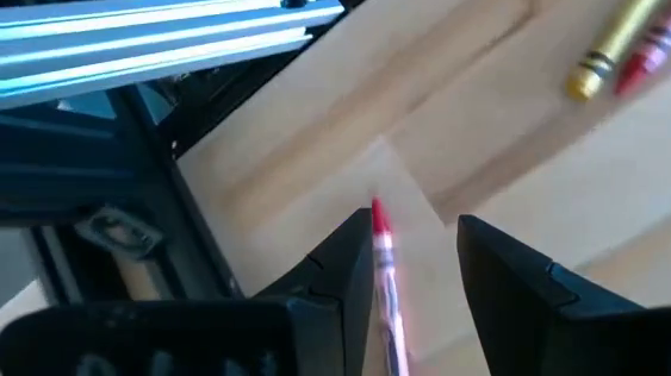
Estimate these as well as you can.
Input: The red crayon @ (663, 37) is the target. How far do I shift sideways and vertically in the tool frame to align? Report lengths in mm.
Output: 81 mm right and 50 mm up
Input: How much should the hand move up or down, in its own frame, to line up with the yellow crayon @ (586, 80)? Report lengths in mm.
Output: 36 mm up
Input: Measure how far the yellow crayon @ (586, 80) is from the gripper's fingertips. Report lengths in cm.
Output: 7.8 cm
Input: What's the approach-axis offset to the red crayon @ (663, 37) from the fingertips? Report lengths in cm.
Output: 3.8 cm
